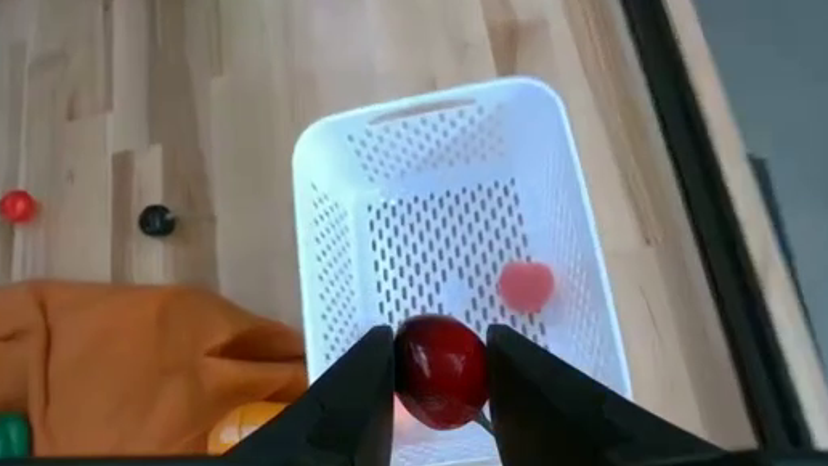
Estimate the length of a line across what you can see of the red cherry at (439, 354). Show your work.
Real size ≈ 2.2 cm
Edges: (438, 315), (443, 428)
Size in pixels = √((443 - 438)² + (428 - 315)²) = 113 px
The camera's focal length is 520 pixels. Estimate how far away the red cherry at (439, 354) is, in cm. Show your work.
Distance from the camera = focal length × real size / size in pixels = 520 × 2.2 / 113 = 10.1 cm
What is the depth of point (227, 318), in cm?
33.7
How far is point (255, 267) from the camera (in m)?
0.372
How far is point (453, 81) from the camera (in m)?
0.380
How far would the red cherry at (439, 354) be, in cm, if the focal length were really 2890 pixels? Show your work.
Distance from the camera = focal length × real size / size in pixels = 2890 × 2.2 / 113 = 56.3 cm
